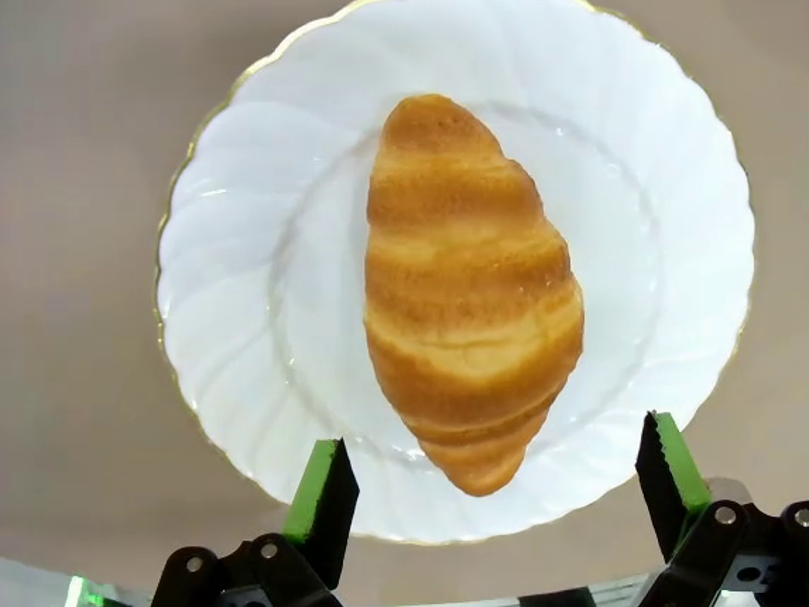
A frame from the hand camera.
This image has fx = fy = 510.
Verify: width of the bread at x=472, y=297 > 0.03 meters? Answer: Yep.
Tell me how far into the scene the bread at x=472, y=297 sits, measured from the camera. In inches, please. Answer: Approx. 5.3 inches.
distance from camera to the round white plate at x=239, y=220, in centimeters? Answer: Approx. 14.8 centimeters.
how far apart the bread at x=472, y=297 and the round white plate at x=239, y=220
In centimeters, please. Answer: Approx. 7.6 centimeters.
